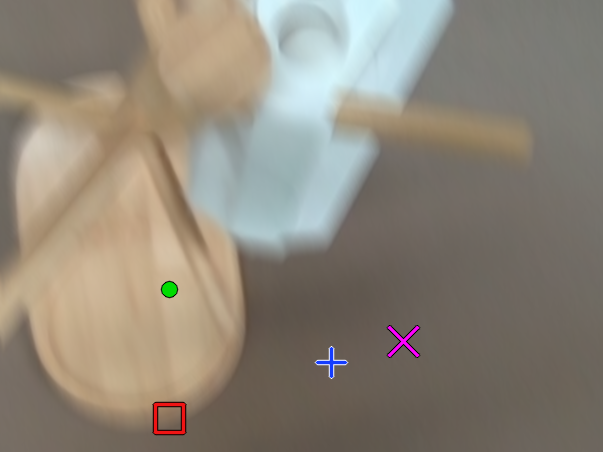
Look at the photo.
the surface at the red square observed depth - 43.9 cm
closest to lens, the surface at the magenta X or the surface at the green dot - The surface at the green dot
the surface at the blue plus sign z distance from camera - 47.8 cm
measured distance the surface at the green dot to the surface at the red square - 9.3 cm
